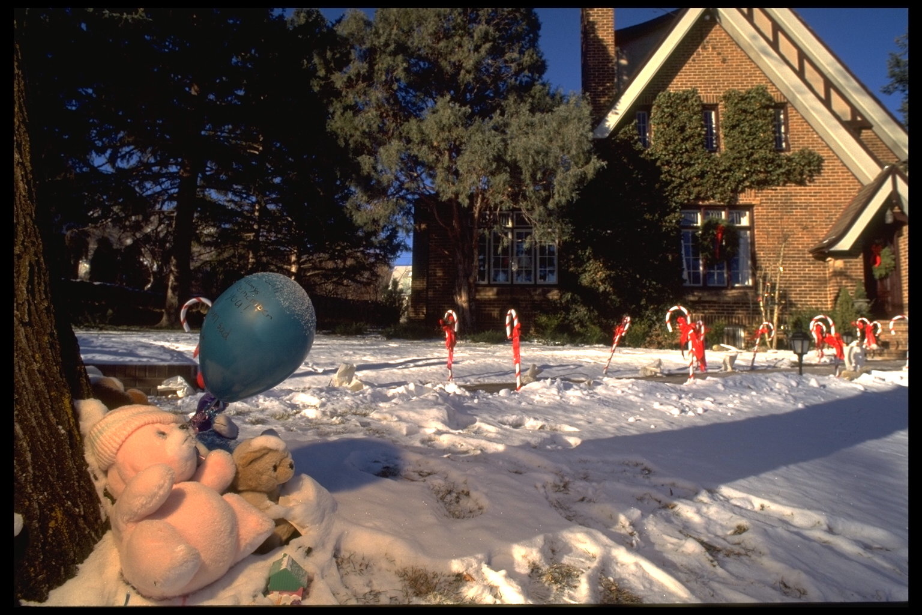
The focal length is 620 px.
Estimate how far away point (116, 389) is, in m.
2.768
